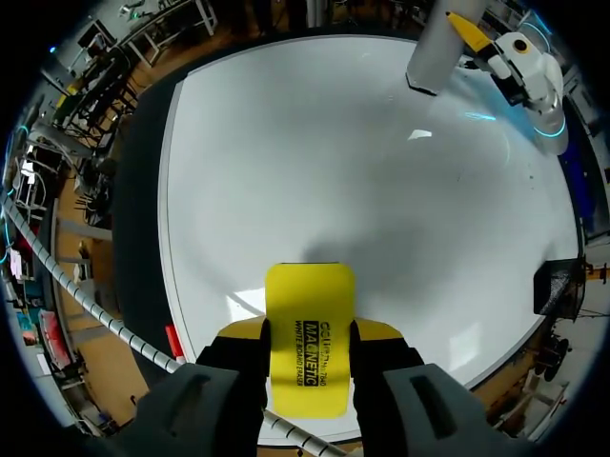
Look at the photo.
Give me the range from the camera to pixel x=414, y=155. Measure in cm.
18 centimeters.
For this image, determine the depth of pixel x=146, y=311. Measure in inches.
7 inches.
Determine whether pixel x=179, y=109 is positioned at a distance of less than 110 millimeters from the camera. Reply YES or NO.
NO.
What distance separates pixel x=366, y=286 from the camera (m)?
0.17 meters.
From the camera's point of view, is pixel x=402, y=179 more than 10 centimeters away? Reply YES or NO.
YES.
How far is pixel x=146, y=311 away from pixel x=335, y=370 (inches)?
9 inches.
